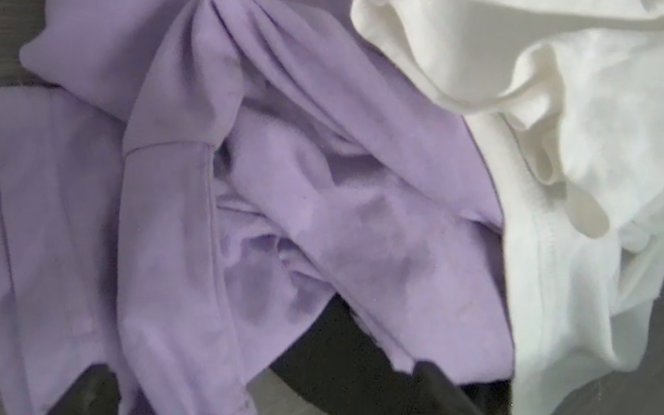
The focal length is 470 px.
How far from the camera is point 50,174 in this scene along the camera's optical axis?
0.144m

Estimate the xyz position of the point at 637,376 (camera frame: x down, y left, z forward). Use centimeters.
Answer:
(11.1, -22.0, 41.9)

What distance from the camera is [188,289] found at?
0.141 m

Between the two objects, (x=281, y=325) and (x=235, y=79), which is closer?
(x=235, y=79)

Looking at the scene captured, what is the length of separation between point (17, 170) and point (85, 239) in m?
0.030

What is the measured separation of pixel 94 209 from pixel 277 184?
0.063 meters

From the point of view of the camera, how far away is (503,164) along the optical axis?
6.84 inches

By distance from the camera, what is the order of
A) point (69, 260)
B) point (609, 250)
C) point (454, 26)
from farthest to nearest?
point (609, 250) → point (454, 26) → point (69, 260)

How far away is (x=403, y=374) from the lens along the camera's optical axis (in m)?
0.195

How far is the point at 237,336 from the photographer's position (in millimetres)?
162

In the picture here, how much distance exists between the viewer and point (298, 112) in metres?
0.164

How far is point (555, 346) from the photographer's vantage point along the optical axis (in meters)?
0.226

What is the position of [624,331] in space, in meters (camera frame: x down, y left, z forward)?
(0.053, -0.140, 0.273)

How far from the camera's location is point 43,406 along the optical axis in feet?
0.446

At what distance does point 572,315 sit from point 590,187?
2.81 inches

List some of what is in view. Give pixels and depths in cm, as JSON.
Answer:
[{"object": "black garment", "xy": [345, 362], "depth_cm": 19.1}, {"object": "white garment", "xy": [550, 13], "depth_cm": 17.8}]

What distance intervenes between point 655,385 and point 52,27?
484mm

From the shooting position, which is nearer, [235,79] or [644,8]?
[235,79]
